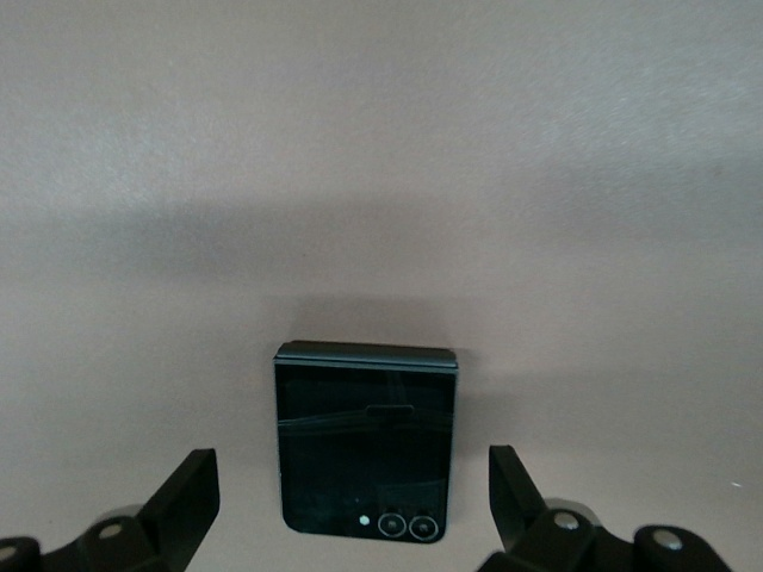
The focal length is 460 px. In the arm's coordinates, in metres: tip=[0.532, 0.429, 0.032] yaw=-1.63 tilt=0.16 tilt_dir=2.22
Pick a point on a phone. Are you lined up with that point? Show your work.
Phone: pixel (364, 442)
Spot straight below the gripper: (361, 432)
Gap right in the image ≈ 0.001 m
Gap up in the image ≈ -0.005 m
Image right, in the arm's axes = (cos(yaw), sin(yaw)) = (cos(-1.63), sin(-1.63)) = (-0.059, -0.998)
Image up, in the arm's axes = (-sin(yaw), cos(yaw)) = (0.998, -0.059)
Move = gap right × image right + gap up × image up = 0.001 × (-0.059, -0.998) + (-0.005) × (0.998, -0.059) = (-0.005, -0.001) m
Target = tip + move = (0.532, 0.429) + (-0.005, -0.001) = (0.527, 0.428) m
Distance to move = √((-0.005)² + (-0.001)²) = 0.005 m
Lined up (within 0.02 m)? 0.005 < 0.02, so yes
